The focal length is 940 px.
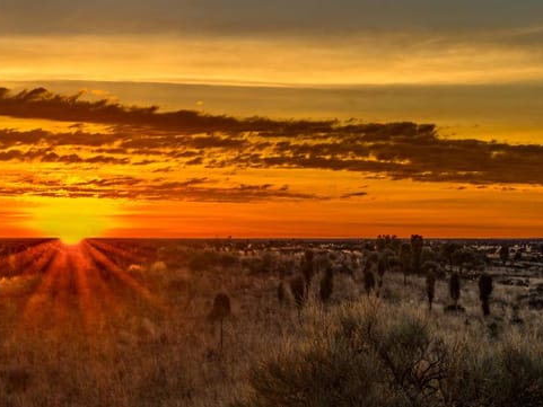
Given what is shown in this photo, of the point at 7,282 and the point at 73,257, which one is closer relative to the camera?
the point at 7,282

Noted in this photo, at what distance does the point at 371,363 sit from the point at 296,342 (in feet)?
5.00

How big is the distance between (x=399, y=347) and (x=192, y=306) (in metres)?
26.2

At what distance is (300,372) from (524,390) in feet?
10.4

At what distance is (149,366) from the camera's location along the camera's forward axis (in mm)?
22540

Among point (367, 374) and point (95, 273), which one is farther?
point (95, 273)

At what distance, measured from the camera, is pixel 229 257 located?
198 feet

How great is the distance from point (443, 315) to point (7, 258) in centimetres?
4729

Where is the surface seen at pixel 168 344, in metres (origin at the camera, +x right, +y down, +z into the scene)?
(-2.85, 3.93, 26.47)

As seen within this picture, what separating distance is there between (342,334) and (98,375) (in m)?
12.2

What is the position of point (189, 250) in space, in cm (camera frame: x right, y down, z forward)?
(-607, 351, 7026)

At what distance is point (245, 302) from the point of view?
38462mm

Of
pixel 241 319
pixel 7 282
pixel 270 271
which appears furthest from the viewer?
pixel 270 271

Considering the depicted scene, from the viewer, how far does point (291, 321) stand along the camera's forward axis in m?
31.9

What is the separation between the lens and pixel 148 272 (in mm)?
50694

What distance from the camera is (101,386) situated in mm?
20454

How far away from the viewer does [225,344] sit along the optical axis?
86.7 ft

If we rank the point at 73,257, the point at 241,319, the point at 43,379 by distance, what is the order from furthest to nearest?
the point at 73,257 > the point at 241,319 > the point at 43,379

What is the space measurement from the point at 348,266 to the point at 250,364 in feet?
165

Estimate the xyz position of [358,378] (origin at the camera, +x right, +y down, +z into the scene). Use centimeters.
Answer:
(88, 176, 947)

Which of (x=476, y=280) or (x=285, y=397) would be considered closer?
(x=285, y=397)

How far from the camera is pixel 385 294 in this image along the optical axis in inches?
1722

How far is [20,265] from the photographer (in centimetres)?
6464
